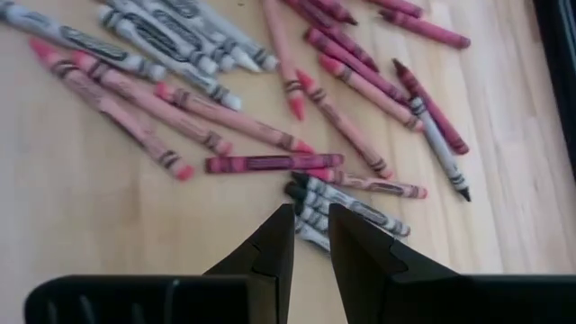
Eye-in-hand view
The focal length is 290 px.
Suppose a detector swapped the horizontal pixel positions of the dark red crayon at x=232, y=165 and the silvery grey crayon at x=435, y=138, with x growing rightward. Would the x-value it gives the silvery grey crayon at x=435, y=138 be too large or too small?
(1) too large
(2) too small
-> 2
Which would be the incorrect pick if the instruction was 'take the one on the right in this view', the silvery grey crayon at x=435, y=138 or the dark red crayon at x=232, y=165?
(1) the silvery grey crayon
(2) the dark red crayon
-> 2
